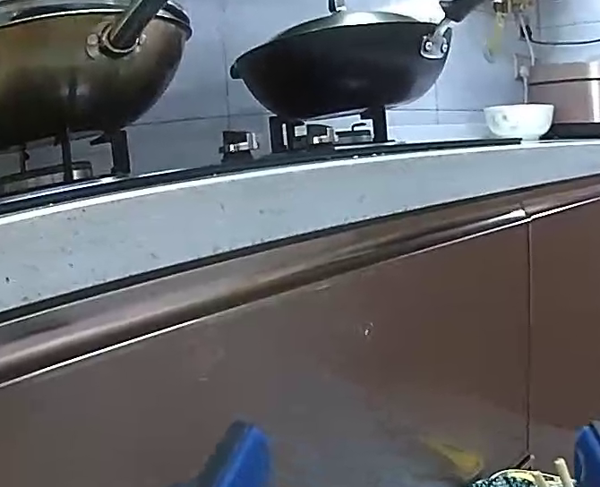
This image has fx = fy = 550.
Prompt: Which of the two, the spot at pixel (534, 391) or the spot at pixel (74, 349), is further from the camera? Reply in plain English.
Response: Looking at the spot at pixel (534, 391) and the spot at pixel (74, 349), the one further back is the spot at pixel (534, 391).

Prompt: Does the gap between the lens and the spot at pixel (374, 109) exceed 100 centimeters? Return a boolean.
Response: false

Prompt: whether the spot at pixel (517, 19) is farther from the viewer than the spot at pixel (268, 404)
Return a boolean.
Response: true

